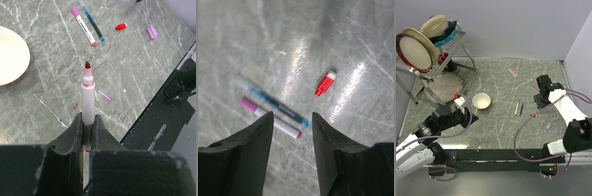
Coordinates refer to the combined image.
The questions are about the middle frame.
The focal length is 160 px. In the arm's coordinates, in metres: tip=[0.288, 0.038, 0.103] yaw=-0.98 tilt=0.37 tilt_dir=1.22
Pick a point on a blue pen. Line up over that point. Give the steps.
Blue pen: pixel (272, 102)
Going straight down, the gripper lands at: (309, 74)
Offset right in the image ≈ -0.059 m
Offset up in the image ≈ -0.054 m
Image right, in the arm's axes = (cos(yaw), sin(yaw)) = (cos(-0.98), sin(-0.98)) = (0.557, -0.830)
Image up, in the arm's axes = (-sin(yaw), cos(yaw)) = (0.830, 0.557)
Move = offset right * image right + offset up * image up = -0.059 * (0.557, -0.830) + (-0.054) * (0.830, 0.557) = (-0.078, 0.019) m
Goal = tip + move = (0.288, 0.038) + (-0.078, 0.019) = (0.210, 0.057) m
Length of the move = sqrt((-0.078)^2 + 0.019^2) = 0.080 m
Lined up before moving (within 0.02 m)? 0.080 >= 0.02, so no
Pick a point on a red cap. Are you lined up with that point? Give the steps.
Red cap: pixel (325, 83)
Going straight down, the gripper lands at: (309, 74)
Offset right in the image ≈ 0.024 m
Offset up in the image ≈ -0.006 m
Image right, in the arm's axes = (cos(yaw), sin(yaw)) = (cos(-0.98), sin(-0.98)) = (0.557, -0.830)
Image up, in the arm's axes = (-sin(yaw), cos(yaw)) = (0.830, 0.557)
Move = offset right * image right + offset up * image up = 0.024 * (0.557, -0.830) + (-0.006) * (0.830, 0.557) = (0.008, -0.023) m
Goal = tip + move = (0.288, 0.038) + (0.008, -0.023) = (0.296, 0.015) m
Length of the move = sqrt(0.008^2 + (-0.023)^2) = 0.024 m
Lined up (within 0.02 m)? 0.024 >= 0.02, so no
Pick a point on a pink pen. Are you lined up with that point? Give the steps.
Pink pen: pixel (282, 125)
Going straight down, the gripper lands at: (309, 74)
Offset right in the image ≈ -0.044 m
Offset up in the image ≈ -0.102 m
Image right, in the arm's axes = (cos(yaw), sin(yaw)) = (cos(-0.98), sin(-0.98)) = (0.557, -0.830)
Image up, in the arm's axes = (-sin(yaw), cos(yaw)) = (0.830, 0.557)
Move = offset right * image right + offset up * image up = -0.044 * (0.557, -0.830) + (-0.102) * (0.830, 0.557) = (-0.109, -0.020) m
Goal = tip + move = (0.288, 0.038) + (-0.109, -0.020) = (0.179, 0.018) m
Length of the move = sqrt((-0.109)^2 + (-0.020)^2) = 0.111 m
Lined up (within 0.02 m)? 0.111 >= 0.02, so no
